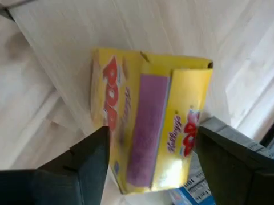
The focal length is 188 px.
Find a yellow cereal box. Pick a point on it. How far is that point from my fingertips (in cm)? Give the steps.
Where the fingertips would meet: at (153, 135), depth ≈ 10.9 cm
Yellow cereal box: at (149, 116), depth ≈ 8.3 cm
Forward = object depth − fingertip depth = 8.3 − 10.9 = -2.6 cm
Right of the fingertips ≈ -0.4 cm
Down from the fingertips ≈ -1.3 cm
Total distance = √(forward² + right² + down²) = √((-2.6)² + (-0.4)² + (-1.3)²) = 2.9 cm
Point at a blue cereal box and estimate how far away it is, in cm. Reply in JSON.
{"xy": [199, 186], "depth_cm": 17.3}
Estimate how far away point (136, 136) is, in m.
0.087
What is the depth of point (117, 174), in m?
0.102
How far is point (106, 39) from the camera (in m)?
0.187
